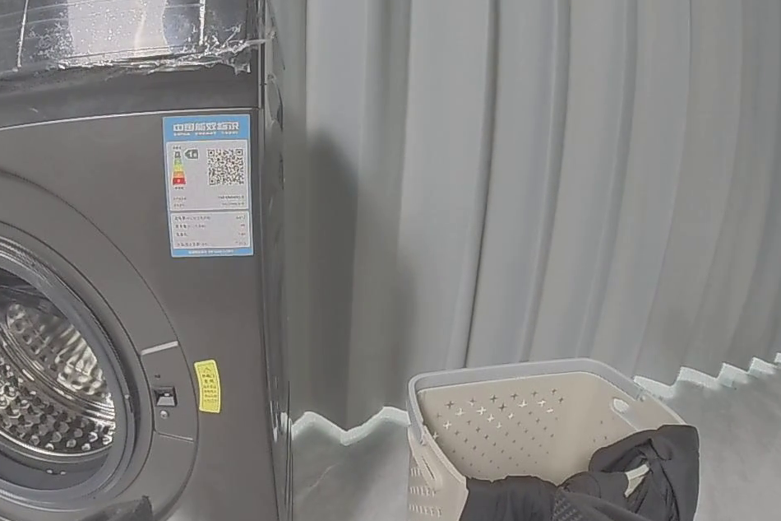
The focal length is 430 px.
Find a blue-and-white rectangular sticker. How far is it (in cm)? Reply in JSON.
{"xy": [205, 146], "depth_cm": 30.7}
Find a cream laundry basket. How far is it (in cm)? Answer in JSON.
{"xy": [517, 418], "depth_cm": 70.7}
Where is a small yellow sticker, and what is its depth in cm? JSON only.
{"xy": [210, 396], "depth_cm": 37.6}
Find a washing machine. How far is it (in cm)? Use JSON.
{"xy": [34, 181], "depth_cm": 30.1}
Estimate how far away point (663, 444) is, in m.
0.446
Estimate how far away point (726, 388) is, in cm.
116.6
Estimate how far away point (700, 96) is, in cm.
90.8
